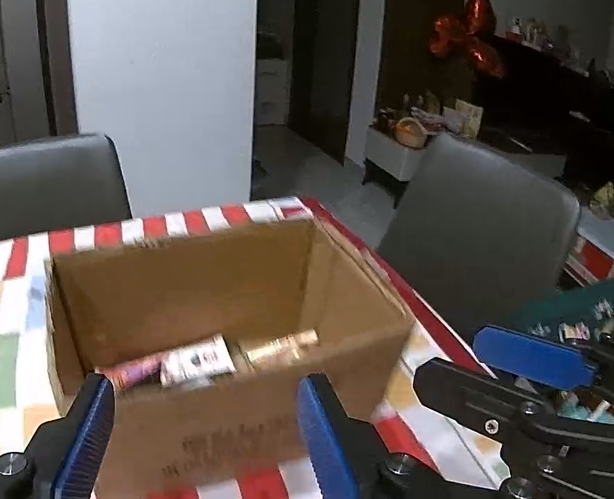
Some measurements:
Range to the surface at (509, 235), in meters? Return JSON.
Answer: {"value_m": 0.745}
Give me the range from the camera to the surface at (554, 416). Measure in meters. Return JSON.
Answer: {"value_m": 0.097}
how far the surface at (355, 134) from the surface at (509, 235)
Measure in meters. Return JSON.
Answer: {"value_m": 2.182}
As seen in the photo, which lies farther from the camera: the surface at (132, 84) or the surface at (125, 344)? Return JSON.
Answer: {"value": "surface at (132, 84)"}
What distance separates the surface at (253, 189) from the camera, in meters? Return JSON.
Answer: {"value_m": 2.023}
